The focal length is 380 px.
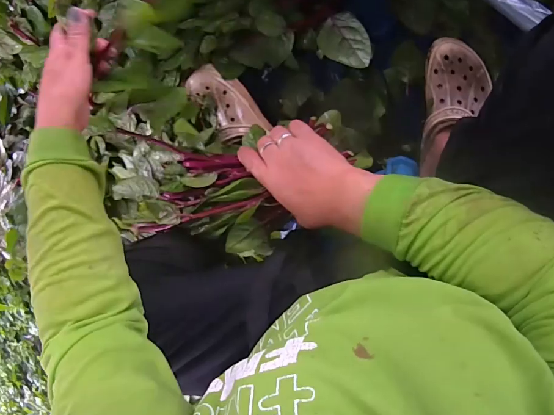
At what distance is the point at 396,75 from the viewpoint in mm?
542

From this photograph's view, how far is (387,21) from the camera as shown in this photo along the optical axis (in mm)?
497

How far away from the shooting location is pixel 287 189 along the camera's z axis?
40.7 cm

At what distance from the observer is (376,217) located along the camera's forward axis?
32.4cm

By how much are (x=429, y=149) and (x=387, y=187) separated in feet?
0.843

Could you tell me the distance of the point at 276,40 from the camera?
1.788ft

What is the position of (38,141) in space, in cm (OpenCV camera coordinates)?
(-22.3, -6.8, 30.0)

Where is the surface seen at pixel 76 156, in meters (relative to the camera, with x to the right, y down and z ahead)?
(-0.184, -0.051, 0.312)

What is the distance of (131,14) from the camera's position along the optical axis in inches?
12.28

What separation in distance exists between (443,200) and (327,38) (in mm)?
342

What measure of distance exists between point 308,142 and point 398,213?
0.139 m

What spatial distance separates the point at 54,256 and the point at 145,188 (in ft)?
0.833

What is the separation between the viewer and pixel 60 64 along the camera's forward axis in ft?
1.007

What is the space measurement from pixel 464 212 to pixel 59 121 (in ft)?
1.192

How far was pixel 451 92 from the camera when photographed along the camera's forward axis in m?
0.492

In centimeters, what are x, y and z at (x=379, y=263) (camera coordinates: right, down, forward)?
(10.5, 5.4, 36.8)

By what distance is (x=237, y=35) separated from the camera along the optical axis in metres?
0.541

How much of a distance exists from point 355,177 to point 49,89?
310 mm
